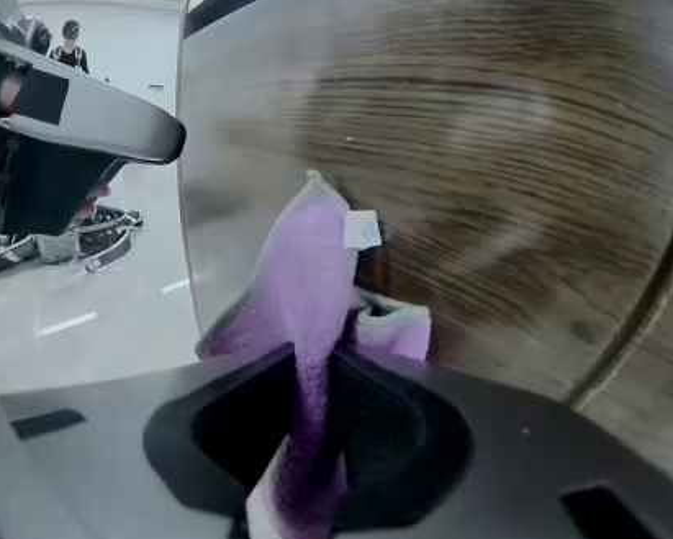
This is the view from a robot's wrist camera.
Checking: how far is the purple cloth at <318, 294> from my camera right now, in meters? About 0.11 m.
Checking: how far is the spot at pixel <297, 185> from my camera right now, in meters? About 0.14 m.
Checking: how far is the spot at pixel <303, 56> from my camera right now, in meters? About 0.10 m.
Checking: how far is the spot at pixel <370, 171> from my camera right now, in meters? About 0.11 m.
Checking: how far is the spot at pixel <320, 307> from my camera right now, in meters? About 0.11 m.
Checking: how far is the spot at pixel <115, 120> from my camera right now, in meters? About 0.07 m.
